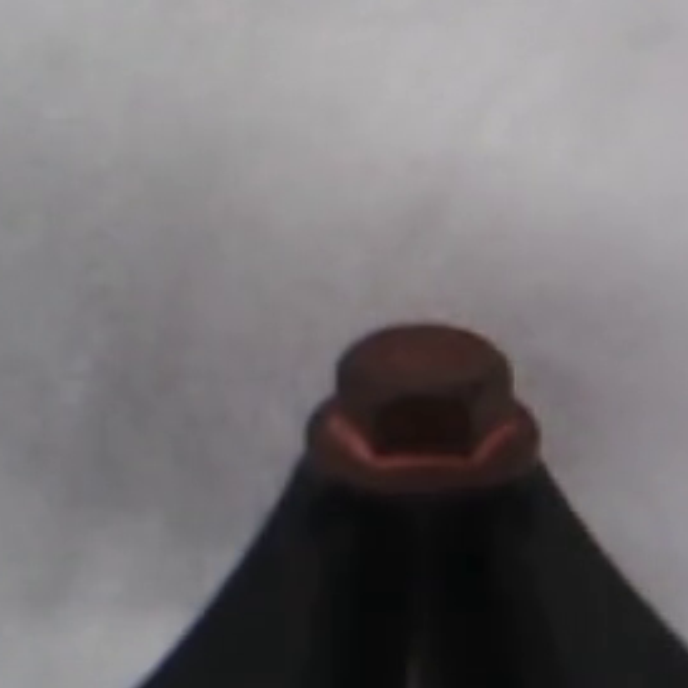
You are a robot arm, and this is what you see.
**how wide would u say the bolt at x=424, y=414 is
Tell me briefly.**
1.7 cm

**Give me the range from the camera to the bolt at x=424, y=414. Answer in a sentence.**
That's 9.8 cm.

